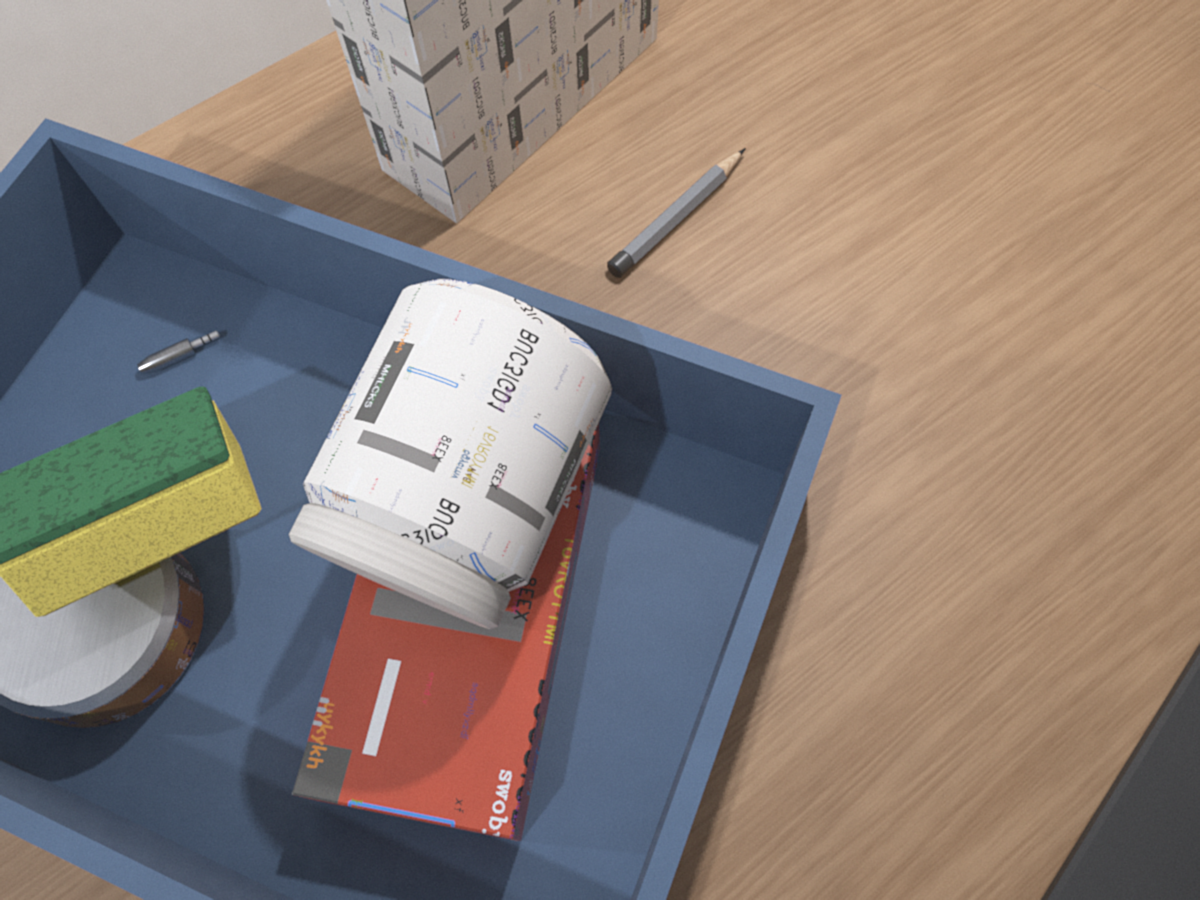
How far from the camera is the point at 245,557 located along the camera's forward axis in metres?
0.430

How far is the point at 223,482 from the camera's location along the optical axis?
36.1 centimetres

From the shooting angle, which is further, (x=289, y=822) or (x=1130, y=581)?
(x=1130, y=581)

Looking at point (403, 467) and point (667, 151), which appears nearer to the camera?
point (403, 467)

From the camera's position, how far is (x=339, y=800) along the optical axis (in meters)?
0.353

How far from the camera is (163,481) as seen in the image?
1.149 ft

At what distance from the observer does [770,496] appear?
439 mm

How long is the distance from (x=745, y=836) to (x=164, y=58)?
0.729 metres

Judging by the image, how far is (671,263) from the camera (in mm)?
495

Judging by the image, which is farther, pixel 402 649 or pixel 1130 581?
pixel 1130 581

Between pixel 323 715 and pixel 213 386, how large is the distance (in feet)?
0.607

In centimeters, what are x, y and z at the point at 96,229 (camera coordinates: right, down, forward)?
(-25.4, -11.1, 48.4)

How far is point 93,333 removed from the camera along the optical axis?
478 millimetres

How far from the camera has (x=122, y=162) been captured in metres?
0.430

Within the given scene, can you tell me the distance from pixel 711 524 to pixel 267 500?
20.4 centimetres

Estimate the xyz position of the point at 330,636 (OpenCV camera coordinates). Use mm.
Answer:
(-117, 81, 415)

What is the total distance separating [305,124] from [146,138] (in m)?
0.088
